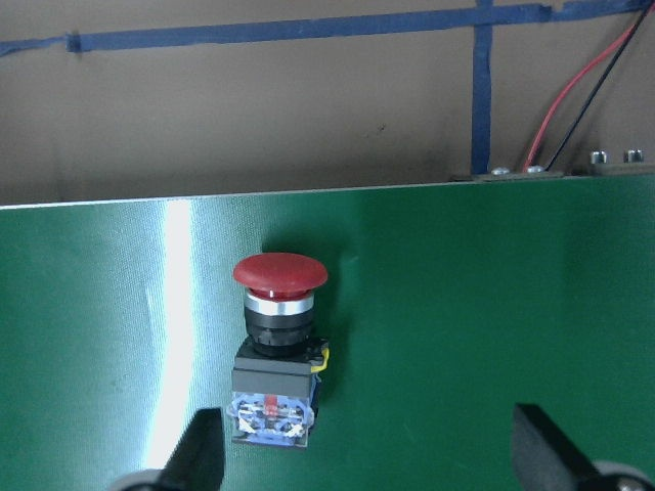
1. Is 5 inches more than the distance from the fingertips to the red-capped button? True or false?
True
